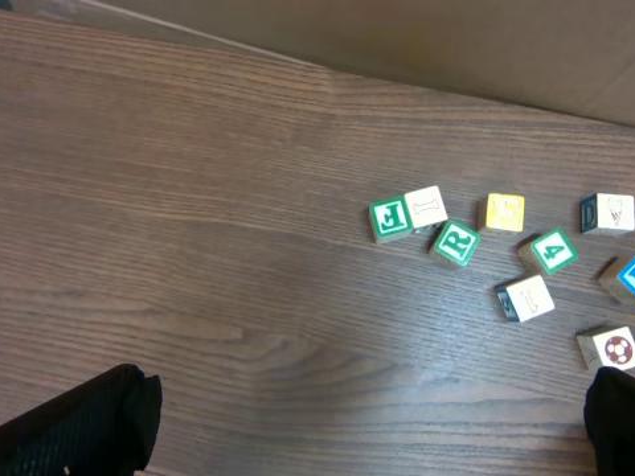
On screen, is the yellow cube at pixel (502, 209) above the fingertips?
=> yes
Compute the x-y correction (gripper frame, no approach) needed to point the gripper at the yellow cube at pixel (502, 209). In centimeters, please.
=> right by 12.0 / down by 6.3
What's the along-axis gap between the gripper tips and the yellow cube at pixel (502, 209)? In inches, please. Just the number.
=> 10.2
